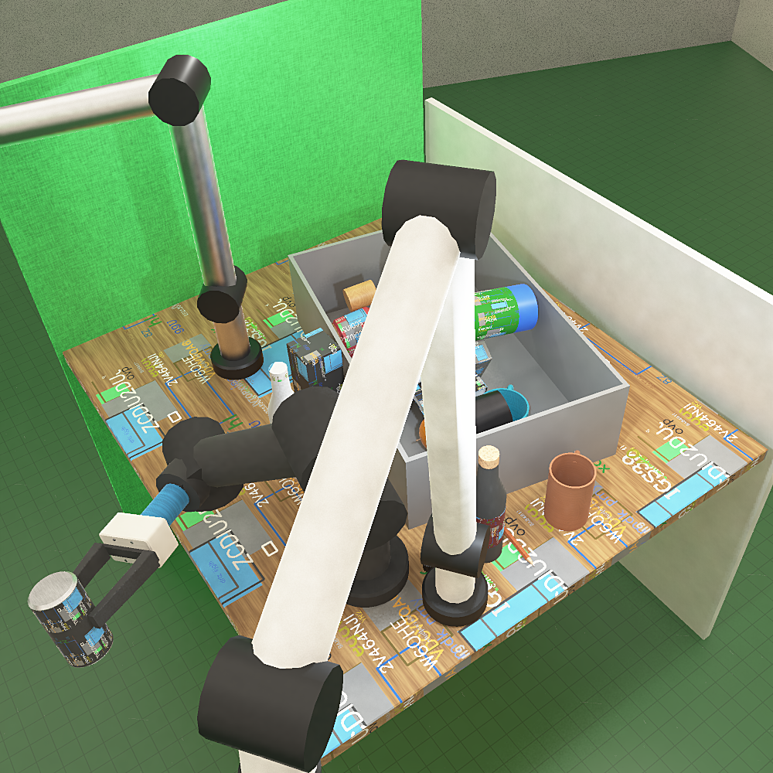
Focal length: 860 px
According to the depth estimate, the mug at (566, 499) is 1.35 meters from the camera.
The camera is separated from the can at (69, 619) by 1.10 meters.
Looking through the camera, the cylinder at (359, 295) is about 1.68 meters away.
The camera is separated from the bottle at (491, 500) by 1.27 meters.
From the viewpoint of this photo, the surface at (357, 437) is 0.66 meters away.
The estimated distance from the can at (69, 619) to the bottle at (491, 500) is 0.60 meters.
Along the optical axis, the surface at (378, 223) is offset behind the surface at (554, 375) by 0.45 meters.
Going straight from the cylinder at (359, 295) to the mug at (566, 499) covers 0.59 meters.
